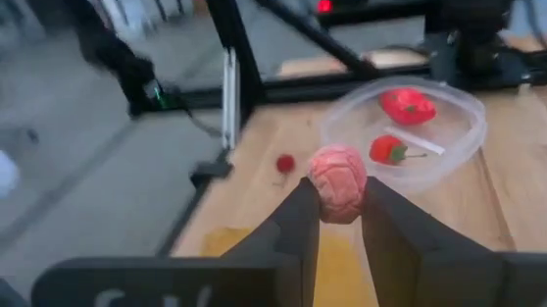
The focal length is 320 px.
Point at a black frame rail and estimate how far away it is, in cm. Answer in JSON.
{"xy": [233, 32], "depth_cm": 49.5}
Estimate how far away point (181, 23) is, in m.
4.912
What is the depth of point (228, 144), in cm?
48.7
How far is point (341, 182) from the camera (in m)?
0.096
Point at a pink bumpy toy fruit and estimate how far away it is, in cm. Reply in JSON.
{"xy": [338, 179], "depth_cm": 9.6}
